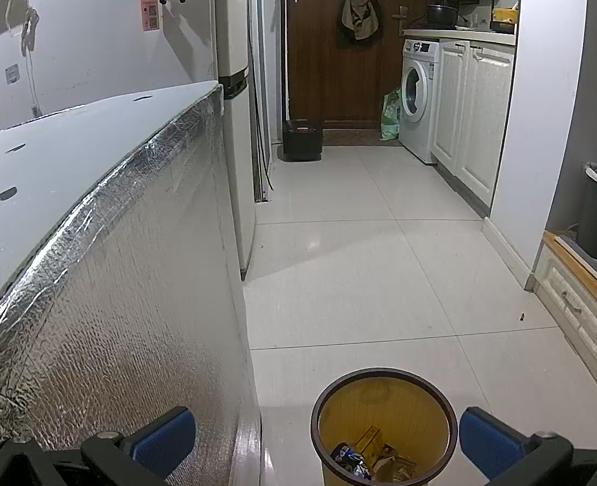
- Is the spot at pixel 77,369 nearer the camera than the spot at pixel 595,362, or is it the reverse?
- The spot at pixel 77,369.
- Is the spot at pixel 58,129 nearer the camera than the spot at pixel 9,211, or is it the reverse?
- The spot at pixel 9,211.
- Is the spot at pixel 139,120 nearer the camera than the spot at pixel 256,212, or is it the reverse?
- The spot at pixel 139,120.
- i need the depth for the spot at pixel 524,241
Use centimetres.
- Around 135.9cm.
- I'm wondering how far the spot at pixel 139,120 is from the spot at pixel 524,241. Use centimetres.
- Around 143.3cm.
